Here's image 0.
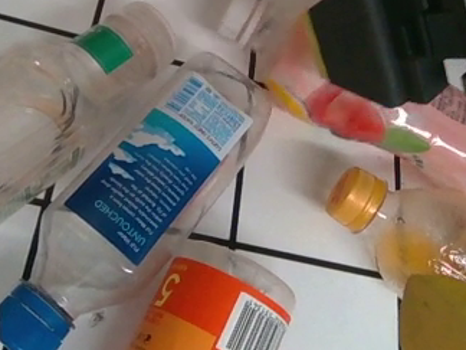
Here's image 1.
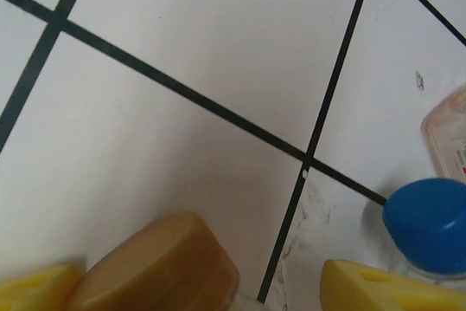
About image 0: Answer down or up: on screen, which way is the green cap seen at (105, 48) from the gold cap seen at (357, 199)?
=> up
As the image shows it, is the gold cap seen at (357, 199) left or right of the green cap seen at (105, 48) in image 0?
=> right
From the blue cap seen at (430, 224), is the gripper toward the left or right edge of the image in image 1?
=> left
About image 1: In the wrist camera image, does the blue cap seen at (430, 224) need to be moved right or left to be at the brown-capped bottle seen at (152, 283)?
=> left
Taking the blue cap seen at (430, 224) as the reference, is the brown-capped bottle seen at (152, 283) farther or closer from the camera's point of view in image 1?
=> closer
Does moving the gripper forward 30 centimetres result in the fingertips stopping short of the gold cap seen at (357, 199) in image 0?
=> no
